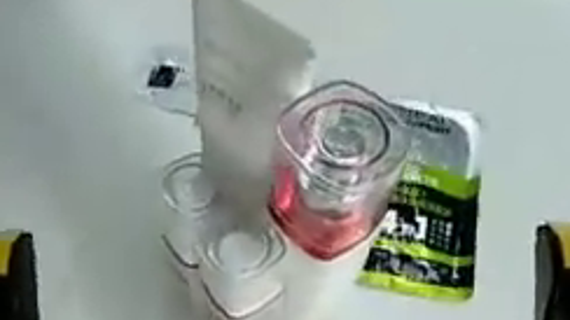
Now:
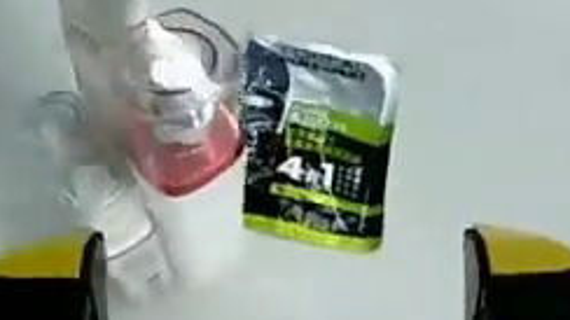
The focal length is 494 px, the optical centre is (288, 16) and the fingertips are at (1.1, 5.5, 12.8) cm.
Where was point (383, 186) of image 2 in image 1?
[473, 239]
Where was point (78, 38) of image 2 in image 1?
[213, 97]
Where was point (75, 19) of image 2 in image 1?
[212, 78]
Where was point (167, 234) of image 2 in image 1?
[290, 292]
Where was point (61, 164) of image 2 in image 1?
[202, 231]
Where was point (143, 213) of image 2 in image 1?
[276, 275]
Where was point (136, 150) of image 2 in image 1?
[284, 216]
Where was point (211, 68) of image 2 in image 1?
[379, 141]
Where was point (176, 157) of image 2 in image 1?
[329, 224]
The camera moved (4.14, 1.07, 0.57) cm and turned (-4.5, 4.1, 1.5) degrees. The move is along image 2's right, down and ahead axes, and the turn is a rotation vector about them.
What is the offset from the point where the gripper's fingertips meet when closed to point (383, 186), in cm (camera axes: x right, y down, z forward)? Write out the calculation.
In image 1: (473, 239)
Lens distortion: too large to triangulate
Estimated depth ~ 28.9 cm
Right of the camera ~ 5.9 cm
Down from the camera ~ 10.6 cm
Offset = (right, down, depth) - fingertips = (5.9, 10.6, 28.9) - (1.1, 5.5, 12.8) = (4.8, 5.1, 16.1) cm
If I closed now, would that point be between the fingertips? no
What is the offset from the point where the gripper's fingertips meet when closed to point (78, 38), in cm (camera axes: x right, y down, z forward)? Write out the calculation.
In image 1: (213, 97)
Lens distortion: too large to triangulate
Estimated depth ~ 17.9 cm
Right of the camera ~ -8.1 cm
Down from the camera ~ 0.9 cm
Offset = (right, down, depth) - fingertips = (-8.1, 0.9, 17.9) - (1.1, 5.5, 12.8) = (-9.2, -4.6, 5.1) cm
If I closed now, would that point be between the fingertips? no
